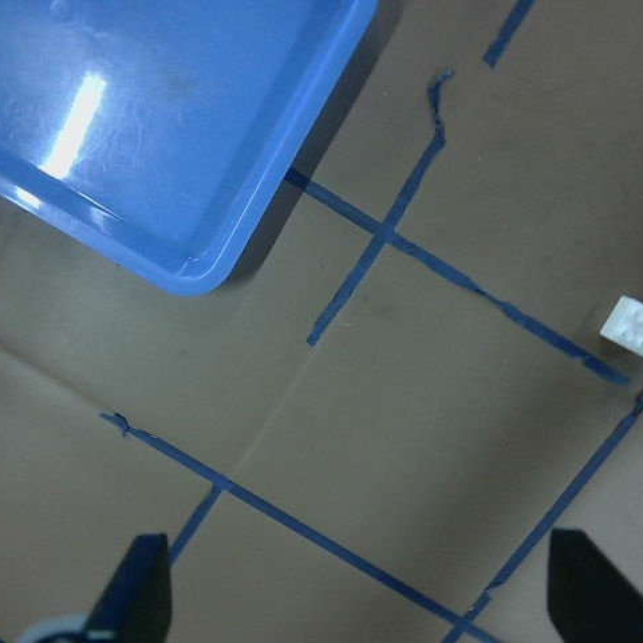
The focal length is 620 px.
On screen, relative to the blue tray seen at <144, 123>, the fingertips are lower.
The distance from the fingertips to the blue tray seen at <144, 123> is 380mm.
